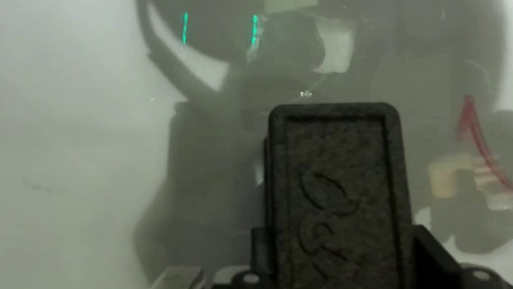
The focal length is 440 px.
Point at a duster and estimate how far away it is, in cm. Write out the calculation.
Location: (343, 190)
Endpoints: (268, 236), (411, 219)
Size in pixels = √((411 - 268)² + (236 - 219)²) = 144 px
Physical size ≈ 5.1 cm
Distance = focal length × physical size / size in pixels = 440 × 5.1 / 144 = 15.6 cm
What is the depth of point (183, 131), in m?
0.196
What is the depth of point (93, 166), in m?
0.189
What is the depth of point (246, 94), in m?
0.199
